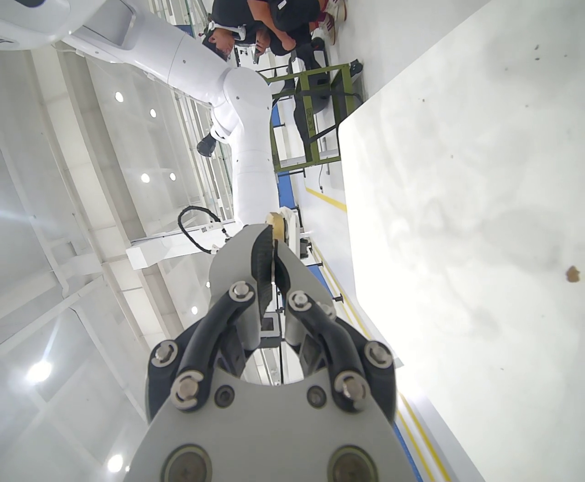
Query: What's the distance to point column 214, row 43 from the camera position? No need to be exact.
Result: 1.7 m
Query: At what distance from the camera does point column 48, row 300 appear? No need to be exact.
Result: 2.6 m
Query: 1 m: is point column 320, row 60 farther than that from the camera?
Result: yep
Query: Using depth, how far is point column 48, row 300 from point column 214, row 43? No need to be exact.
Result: 3.5 m
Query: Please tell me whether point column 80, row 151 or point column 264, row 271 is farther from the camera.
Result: point column 80, row 151
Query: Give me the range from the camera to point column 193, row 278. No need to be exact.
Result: 5.3 m
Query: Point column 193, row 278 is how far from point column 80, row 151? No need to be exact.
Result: 3.2 m
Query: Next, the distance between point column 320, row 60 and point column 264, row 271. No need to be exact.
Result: 2.8 m
